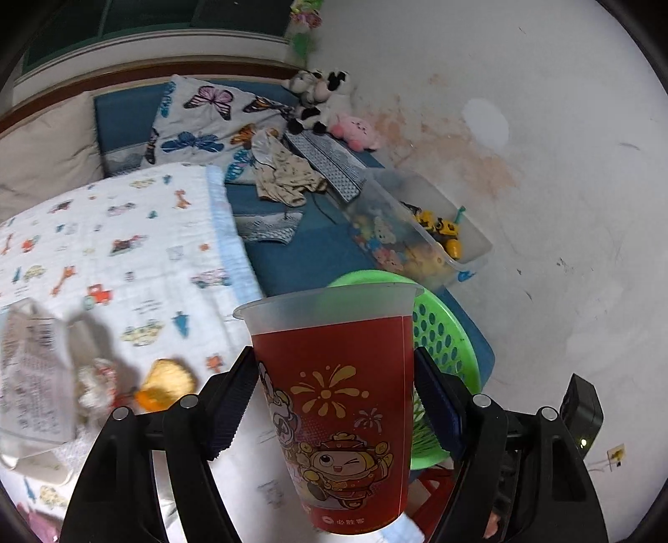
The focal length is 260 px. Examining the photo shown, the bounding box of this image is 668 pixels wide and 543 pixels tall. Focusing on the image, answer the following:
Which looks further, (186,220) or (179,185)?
(179,185)

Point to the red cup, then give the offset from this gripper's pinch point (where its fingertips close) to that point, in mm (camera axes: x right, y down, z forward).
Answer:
(334,401), offset (1, 7, -46)

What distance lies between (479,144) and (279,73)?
1.172 m

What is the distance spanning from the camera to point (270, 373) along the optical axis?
9.5 centimetres

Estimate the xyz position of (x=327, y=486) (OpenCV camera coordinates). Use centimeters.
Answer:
(-0.3, 8.6, 8.4)

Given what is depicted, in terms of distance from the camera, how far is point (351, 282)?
0.331 metres

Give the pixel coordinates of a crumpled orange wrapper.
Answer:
(167, 384)

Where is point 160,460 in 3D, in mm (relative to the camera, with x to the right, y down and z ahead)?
(-149, 152, 145)

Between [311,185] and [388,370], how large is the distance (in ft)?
3.228

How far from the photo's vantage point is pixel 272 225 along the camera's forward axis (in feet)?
2.610

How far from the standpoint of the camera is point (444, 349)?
0.385m

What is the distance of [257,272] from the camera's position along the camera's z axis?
67.6cm

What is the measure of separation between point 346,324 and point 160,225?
0.336 m

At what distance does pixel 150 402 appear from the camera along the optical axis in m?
0.152

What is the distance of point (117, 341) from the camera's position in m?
0.188

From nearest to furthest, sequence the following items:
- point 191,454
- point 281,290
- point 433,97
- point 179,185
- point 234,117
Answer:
point 191,454, point 179,185, point 281,290, point 433,97, point 234,117

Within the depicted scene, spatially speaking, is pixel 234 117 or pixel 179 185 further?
pixel 234 117

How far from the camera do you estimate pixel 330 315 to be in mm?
88

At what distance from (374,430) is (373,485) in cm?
3.1
